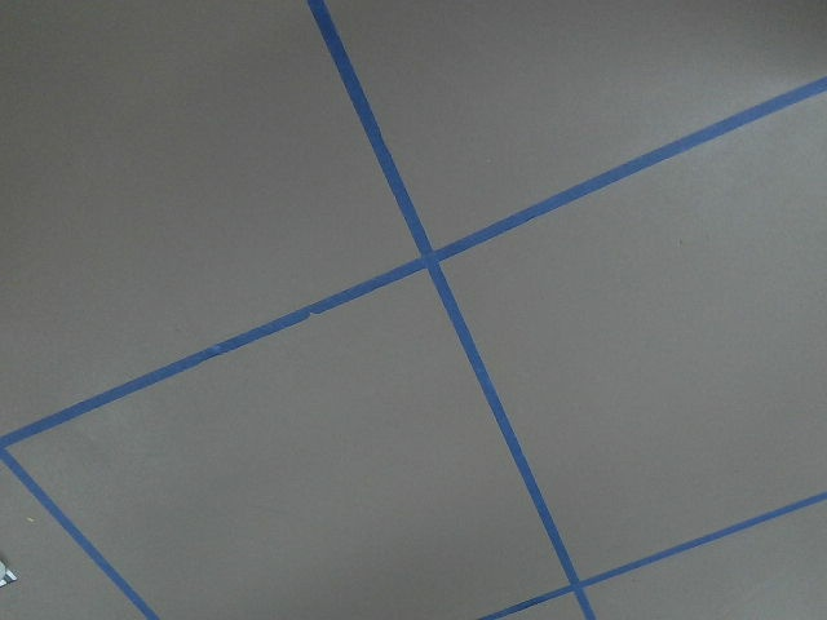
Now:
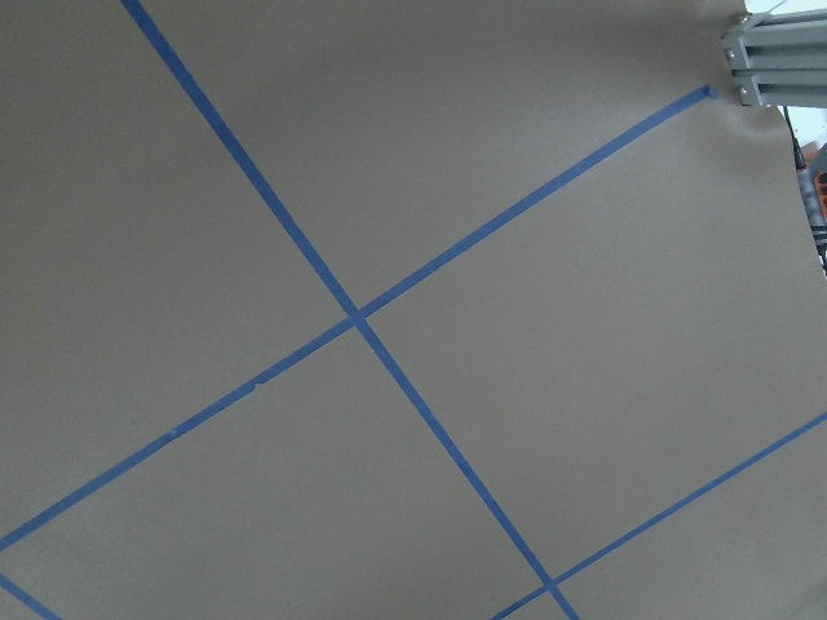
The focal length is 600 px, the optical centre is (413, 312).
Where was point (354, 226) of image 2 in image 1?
[447, 157]
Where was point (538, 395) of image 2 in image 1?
[607, 381]
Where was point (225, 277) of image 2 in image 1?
[299, 189]
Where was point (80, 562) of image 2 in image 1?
[99, 466]
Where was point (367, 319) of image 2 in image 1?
[441, 263]
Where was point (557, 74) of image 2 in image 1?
[707, 19]
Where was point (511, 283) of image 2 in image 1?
[604, 251]
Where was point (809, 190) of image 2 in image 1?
out of view
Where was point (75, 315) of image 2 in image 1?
[136, 203]
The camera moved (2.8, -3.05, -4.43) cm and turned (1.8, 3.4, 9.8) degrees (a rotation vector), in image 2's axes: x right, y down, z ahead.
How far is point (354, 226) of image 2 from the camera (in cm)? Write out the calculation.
In image 1: (447, 157)
Lens distortion: small
Corrected for the turn = (447, 157) rotated by (-1.8, -3.4, -9.8) degrees = (386, 176)
Shift in y = 176 - 226 = -50 px
Pixels from centre = 176 - 312 = -136 px
Depth = (focal length * move down - pixels from centre * move ahead) / shift = (600 * (-3.05) - (-136) * (-4.43)) / (-50) = (-1830 - 602.48) / (-50) = -2432.48 / (-50) = 48.6 cm
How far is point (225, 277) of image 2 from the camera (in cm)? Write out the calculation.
In image 1: (299, 189)
Lens distortion: small
Corrected for the turn = (299, 189) rotated by (-1.8, -3.4, -9.8) degrees = (245, 231)
Shift in y = 231 - 277 = -46 px
Pixels from centre = 231 - 312 = -81 px
Depth = (focal length * move down - pixels from centre * move ahead) / shift = (600 * (-3.05) - (-81) * (-4.43)) / (-46) = (-1830 - 358.83) / (-46) = -2188.83 / (-46) = 47.6 cm
